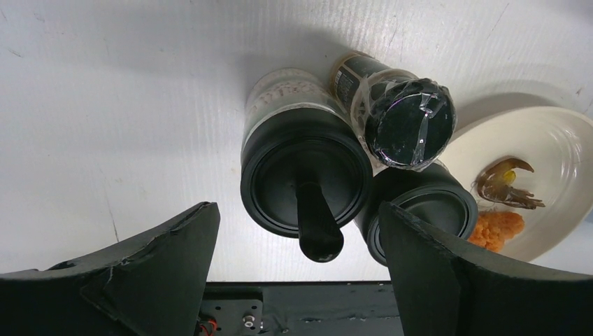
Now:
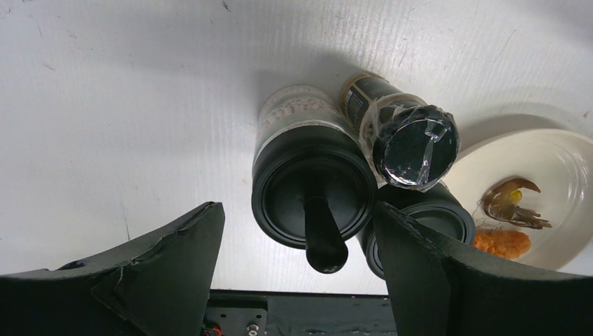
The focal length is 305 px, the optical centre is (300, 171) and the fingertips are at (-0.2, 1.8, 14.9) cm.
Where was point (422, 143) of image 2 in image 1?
[417, 119]
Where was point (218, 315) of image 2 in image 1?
[213, 307]
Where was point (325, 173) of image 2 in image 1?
[316, 157]
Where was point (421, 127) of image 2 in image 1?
[415, 102]
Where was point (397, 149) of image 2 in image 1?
[390, 126]
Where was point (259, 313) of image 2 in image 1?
[255, 304]
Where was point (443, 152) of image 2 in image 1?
[438, 129]
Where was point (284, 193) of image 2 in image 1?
[274, 180]
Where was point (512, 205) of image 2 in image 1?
[506, 186]
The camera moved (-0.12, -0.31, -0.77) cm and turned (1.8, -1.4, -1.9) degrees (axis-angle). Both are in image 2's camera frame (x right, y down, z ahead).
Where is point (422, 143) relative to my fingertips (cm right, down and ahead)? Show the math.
Match in image 1: (417, 119)
Lens distortion: small, but the point shifts too little to triangulate reliably
Depth by eye ≈ 13.6 cm
Right of the camera = (x - centre x) * depth / focal length = (422 - 300) * 13.6 / 305 = 5.4 cm
Down from the camera = (y - centre y) * depth / focal length = (143 - 171) * 13.6 / 305 = -1.2 cm
Offset = (right, down, depth) - fingertips = (5.4, -1.2, 13.6) - (-0.2, 1.8, 14.9) = (5.6, -3.0, -1.3) cm
Between the fingers? no
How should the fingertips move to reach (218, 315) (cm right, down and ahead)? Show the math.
Match in image 1: (213, 307)
Lens distortion: small
With the camera's turn undone = (213, 307) rotated by (-1.8, 1.4, 1.9) degrees = (215, 315)
Disparity in x = 215 - 218 = -3 px, too small to triangulate
Depth by eye ≈ 33.8 cm
Right of the camera ≈ -9.2 cm
Down from the camera ≈ 16.1 cm
Offset = (right, down, depth) - fingertips = (-9.2, 16.1, 33.8) - (-0.2, 1.8, 14.9) = (-9.0, 14.3, 18.9) cm
Between the fingers? no
